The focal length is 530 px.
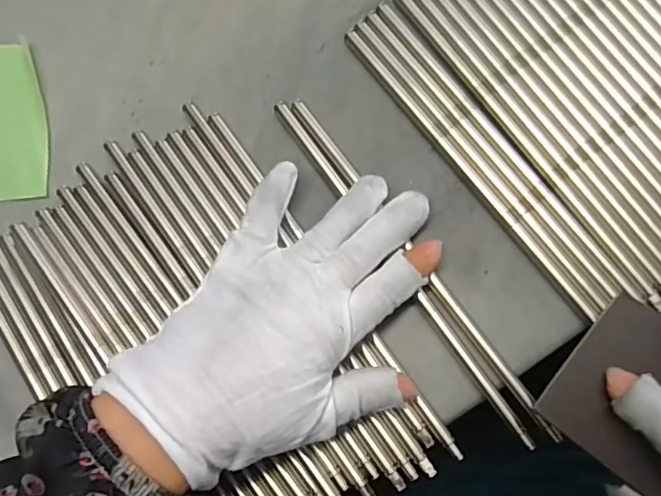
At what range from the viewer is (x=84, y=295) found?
0.298 m

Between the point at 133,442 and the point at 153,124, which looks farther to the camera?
the point at 153,124

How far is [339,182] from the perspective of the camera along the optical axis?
0.955 ft

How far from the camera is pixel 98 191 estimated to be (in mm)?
313

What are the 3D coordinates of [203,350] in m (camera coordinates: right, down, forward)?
(-0.051, 0.042, 0.218)

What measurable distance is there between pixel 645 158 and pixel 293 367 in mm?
215

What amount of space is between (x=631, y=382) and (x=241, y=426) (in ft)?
0.534

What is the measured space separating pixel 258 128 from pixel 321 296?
0.117 metres

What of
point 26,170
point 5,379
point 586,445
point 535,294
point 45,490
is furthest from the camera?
point 26,170

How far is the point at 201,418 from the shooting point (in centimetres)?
20.4

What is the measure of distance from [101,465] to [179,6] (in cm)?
26.3

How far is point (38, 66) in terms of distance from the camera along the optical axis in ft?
1.110

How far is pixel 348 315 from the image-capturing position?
9.56 inches

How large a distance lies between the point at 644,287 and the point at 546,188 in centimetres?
7.2

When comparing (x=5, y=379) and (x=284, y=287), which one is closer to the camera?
(x=284, y=287)

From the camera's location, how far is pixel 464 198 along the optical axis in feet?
0.932

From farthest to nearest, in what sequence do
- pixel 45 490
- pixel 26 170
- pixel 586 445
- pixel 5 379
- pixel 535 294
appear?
1. pixel 26 170
2. pixel 5 379
3. pixel 535 294
4. pixel 586 445
5. pixel 45 490

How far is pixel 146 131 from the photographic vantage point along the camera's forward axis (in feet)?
1.044

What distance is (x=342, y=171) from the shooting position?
293mm

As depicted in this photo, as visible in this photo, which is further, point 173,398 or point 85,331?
point 85,331

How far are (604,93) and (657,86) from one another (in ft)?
0.100

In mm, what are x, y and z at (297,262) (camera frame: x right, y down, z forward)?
(-15, 7, 257)

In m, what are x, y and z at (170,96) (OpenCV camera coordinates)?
(-0.090, -0.086, 0.323)
